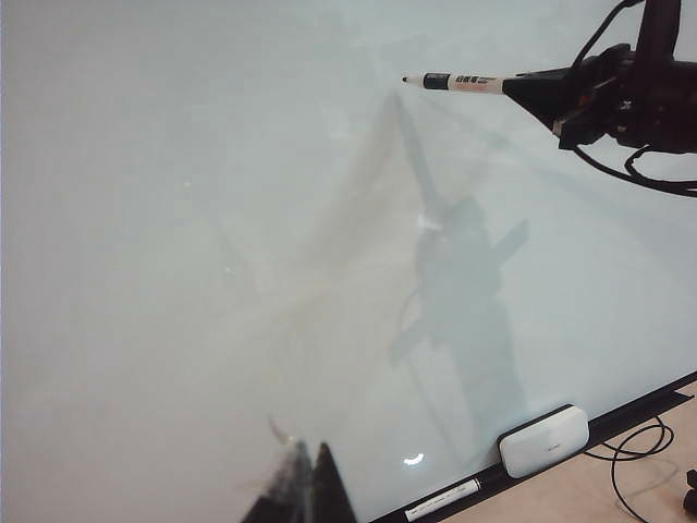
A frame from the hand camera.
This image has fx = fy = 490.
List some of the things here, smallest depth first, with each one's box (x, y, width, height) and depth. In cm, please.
whiteboard: [2, 0, 695, 523]; 50.9 cm
white whiteboard eraser: [499, 405, 90, 73]; 67.1 cm
black plastic part: [372, 372, 325, 151]; 68.0 cm
black cable: [584, 416, 90, 107]; 148.4 cm

